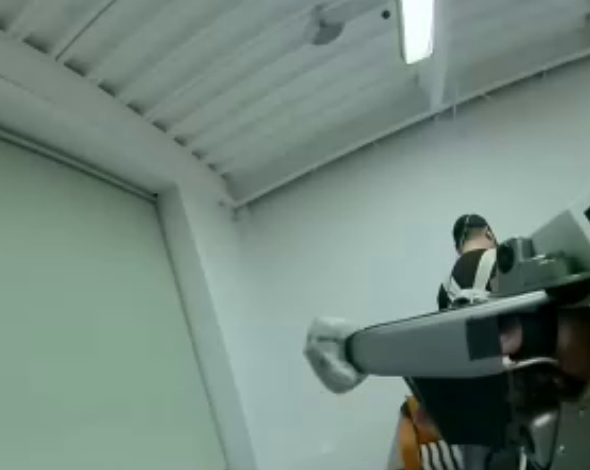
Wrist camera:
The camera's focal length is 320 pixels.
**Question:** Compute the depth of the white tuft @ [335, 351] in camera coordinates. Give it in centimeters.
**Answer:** About 18.7 cm

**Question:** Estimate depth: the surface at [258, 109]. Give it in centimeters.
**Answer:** About 252.5 cm

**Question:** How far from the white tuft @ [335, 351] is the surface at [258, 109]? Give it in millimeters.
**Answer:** About 2567 mm

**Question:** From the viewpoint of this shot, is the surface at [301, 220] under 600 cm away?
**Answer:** Yes

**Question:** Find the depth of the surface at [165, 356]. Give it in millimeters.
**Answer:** About 1602 mm

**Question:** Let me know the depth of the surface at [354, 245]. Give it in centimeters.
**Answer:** About 303.9 cm

